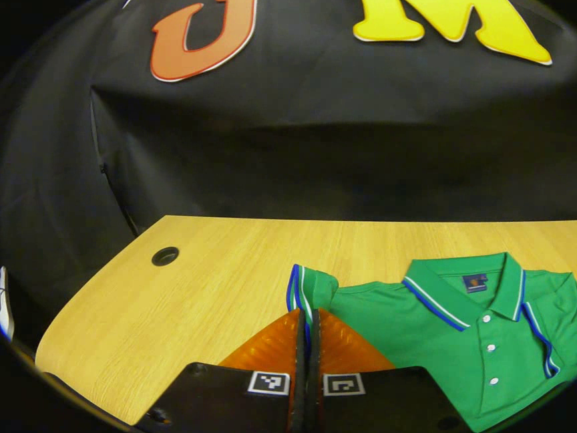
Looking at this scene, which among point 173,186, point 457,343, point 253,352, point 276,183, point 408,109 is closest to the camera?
point 253,352

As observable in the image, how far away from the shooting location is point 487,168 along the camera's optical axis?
9.19 inches

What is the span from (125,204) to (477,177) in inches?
34.47

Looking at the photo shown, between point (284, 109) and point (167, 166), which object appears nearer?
point (284, 109)

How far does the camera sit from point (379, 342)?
14.2 cm

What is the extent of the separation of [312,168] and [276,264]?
6.89 inches

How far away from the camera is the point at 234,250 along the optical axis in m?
0.333

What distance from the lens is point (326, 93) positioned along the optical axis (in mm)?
253

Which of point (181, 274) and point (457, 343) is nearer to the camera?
point (457, 343)

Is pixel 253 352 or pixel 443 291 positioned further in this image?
pixel 443 291

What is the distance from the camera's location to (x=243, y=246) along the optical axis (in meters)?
0.340

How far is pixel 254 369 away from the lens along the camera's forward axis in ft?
0.207

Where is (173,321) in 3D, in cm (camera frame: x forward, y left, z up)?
(20.9, 14.8, -14.4)

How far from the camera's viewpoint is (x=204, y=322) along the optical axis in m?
0.206

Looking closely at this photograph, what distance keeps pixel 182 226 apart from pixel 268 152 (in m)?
0.275

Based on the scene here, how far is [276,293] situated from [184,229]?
0.983 feet

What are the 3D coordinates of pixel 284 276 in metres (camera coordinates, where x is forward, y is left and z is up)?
(0.262, 0.006, -0.086)

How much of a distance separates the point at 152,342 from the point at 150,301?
0.270 feet

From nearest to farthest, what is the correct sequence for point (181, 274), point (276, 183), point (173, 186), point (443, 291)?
1. point (443, 291)
2. point (181, 274)
3. point (276, 183)
4. point (173, 186)

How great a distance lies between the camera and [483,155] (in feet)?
0.741

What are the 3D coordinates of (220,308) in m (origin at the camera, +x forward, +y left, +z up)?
(0.225, 0.084, -0.122)

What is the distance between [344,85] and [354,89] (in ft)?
0.055

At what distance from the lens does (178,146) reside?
38.2 cm
